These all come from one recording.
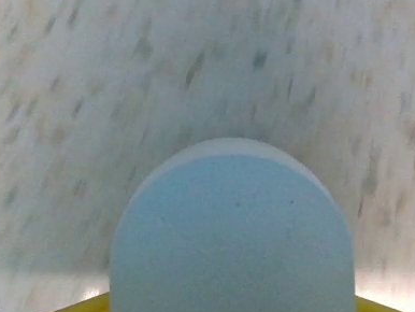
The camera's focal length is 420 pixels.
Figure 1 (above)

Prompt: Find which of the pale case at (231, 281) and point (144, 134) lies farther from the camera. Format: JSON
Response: {"answer": "point (144, 134)"}

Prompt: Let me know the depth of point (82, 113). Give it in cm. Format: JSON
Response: {"answer_cm": 9.8}

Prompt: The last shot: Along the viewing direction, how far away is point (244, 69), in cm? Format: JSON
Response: {"answer_cm": 9.3}

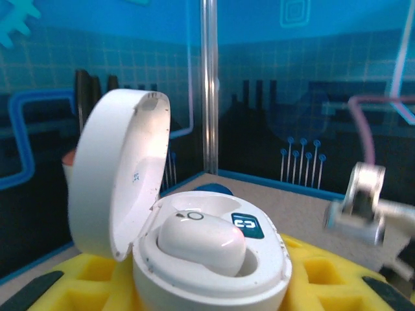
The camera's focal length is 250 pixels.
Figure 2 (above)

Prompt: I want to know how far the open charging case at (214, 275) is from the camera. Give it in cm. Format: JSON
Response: {"answer_cm": 5.1}

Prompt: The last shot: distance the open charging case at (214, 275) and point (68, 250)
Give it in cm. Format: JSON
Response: {"answer_cm": 52.7}

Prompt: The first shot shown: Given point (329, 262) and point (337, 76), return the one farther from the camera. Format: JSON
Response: {"answer": "point (337, 76)"}

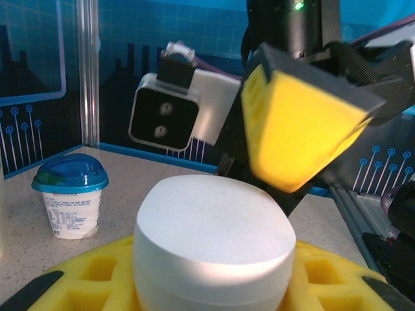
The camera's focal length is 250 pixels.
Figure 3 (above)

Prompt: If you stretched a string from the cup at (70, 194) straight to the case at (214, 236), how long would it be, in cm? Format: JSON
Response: {"answer_cm": 35.0}

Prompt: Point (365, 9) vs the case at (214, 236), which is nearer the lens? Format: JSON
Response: {"answer": "case at (214, 236)"}

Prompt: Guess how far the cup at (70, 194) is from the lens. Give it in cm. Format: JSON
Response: {"answer_cm": 34.5}

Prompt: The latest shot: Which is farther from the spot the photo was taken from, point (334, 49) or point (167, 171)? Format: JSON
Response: {"answer": "point (167, 171)"}

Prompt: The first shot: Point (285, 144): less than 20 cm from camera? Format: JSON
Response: {"answer": true}

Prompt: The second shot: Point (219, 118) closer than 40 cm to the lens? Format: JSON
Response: {"answer": false}

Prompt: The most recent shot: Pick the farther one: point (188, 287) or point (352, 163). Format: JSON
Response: {"answer": "point (352, 163)"}

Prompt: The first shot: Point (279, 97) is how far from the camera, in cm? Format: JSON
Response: {"answer_cm": 9.4}

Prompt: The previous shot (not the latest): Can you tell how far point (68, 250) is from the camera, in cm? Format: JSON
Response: {"answer_cm": 47.6}

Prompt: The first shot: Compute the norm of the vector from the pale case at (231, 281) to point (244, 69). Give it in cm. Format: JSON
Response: {"answer_cm": 4.9}

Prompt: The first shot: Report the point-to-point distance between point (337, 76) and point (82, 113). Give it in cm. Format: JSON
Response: {"answer_cm": 5.8}

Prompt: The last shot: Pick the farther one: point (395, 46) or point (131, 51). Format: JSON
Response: {"answer": "point (131, 51)"}

